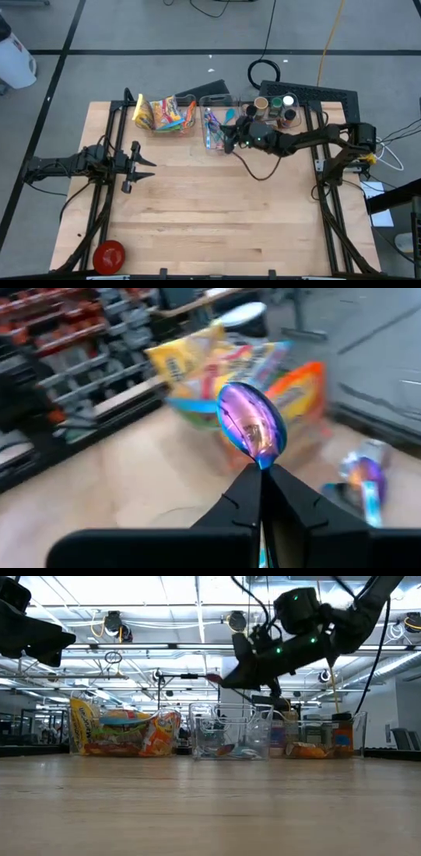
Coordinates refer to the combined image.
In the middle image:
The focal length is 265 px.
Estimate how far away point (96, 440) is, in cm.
48.9
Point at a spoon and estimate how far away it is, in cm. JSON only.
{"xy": [253, 429], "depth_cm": 11.2}
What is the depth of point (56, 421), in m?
0.462
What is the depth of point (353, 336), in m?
2.596
